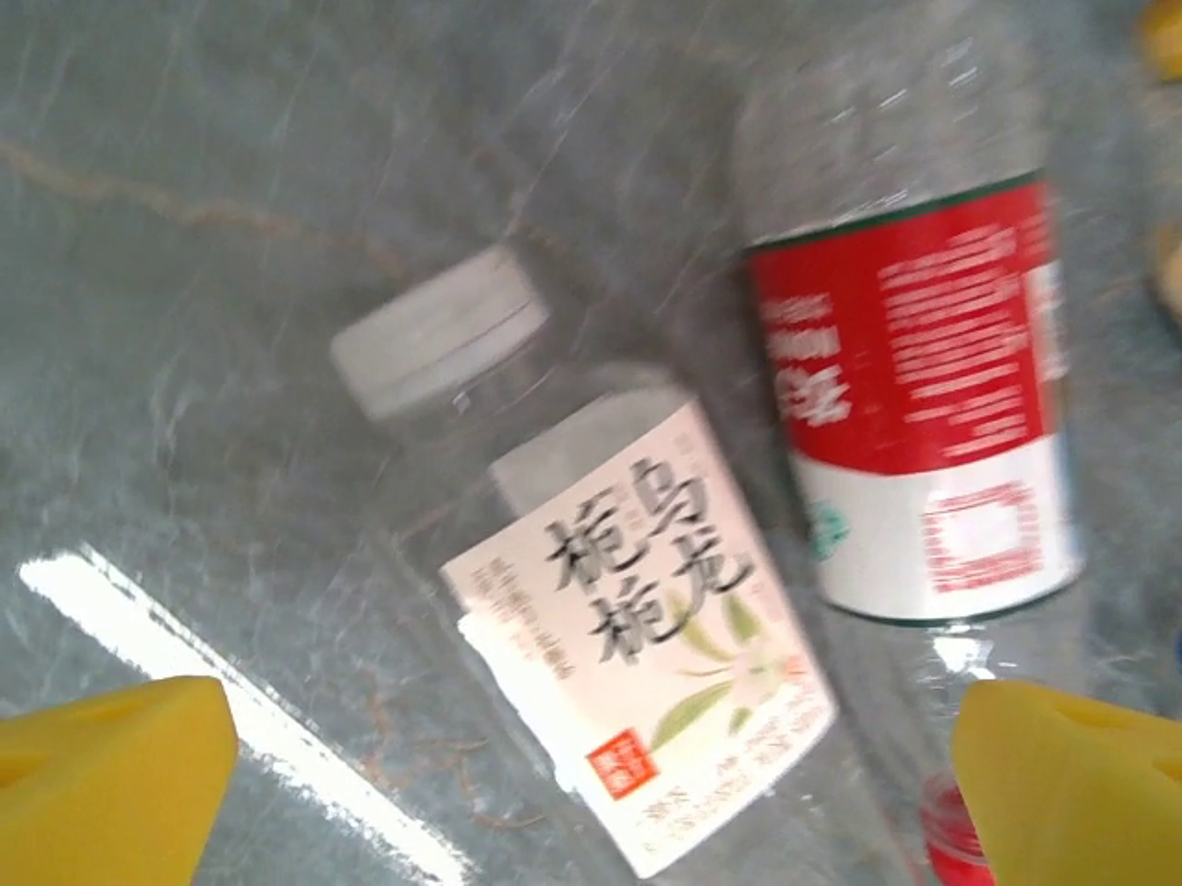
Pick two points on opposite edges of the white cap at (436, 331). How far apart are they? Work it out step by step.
Actual span ≈ 1.9 cm
Edges: (412, 288), (466, 381)
Span in the image = √((466 − 412)² + (381 − 288)²) = 108 px
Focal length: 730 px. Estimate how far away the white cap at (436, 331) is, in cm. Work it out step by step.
Depth = focal length × actual span ÷ span in the image = 730 × 1.9 ÷ 108 = 12.8 cm
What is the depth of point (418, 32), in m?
0.158
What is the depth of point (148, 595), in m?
0.156
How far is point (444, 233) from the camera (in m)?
0.165
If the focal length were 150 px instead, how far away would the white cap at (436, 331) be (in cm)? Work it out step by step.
Depth = focal length × actual span ÷ span in the image = 150 × 1.9 ÷ 108 = 2.6 cm
